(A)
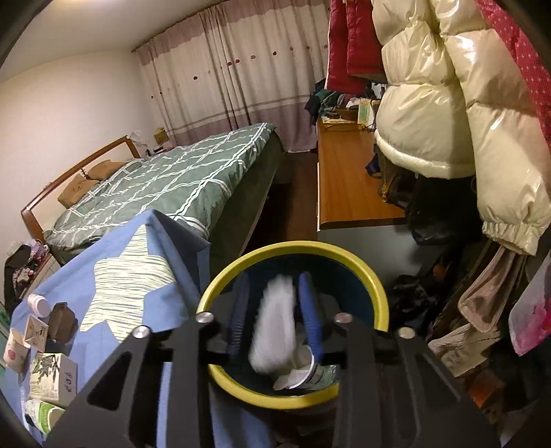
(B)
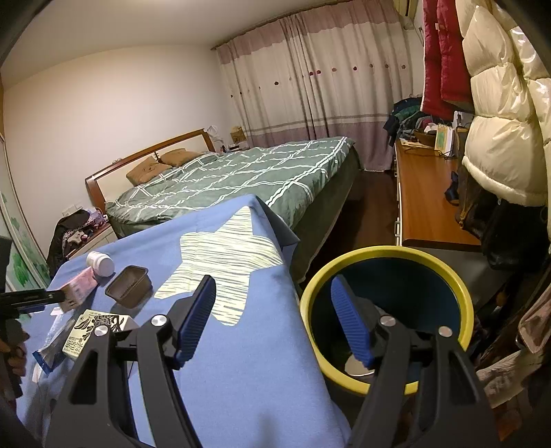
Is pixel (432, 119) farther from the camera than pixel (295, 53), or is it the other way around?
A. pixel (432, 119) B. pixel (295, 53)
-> B
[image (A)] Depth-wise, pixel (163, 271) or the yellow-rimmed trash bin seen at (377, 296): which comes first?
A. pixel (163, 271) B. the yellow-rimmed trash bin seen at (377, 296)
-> B
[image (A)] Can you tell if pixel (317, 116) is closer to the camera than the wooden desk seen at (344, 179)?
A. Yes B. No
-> B
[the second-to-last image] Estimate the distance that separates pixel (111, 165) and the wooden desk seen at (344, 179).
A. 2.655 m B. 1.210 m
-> A
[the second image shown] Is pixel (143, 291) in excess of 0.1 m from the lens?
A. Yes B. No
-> A
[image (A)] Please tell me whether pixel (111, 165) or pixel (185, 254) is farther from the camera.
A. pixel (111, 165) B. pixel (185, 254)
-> A
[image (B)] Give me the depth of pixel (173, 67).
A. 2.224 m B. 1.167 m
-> A
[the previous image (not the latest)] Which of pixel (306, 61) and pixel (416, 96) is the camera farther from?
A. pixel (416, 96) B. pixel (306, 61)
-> B
